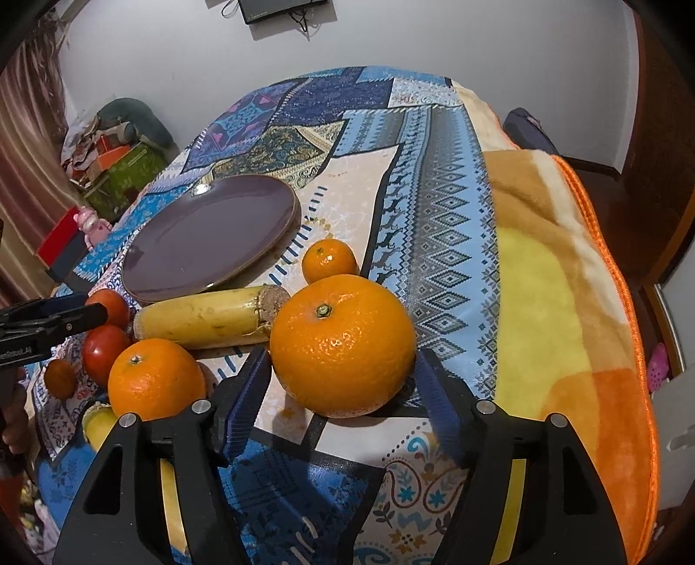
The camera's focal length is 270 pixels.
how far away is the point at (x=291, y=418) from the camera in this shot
12.5 centimeters
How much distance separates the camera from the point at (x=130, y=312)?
18.8 centimeters
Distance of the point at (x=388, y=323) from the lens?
10.3 centimeters
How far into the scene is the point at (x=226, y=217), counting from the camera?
25.5 centimeters
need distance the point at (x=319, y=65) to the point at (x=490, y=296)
137.9 centimeters
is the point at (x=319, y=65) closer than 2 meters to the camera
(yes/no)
Yes
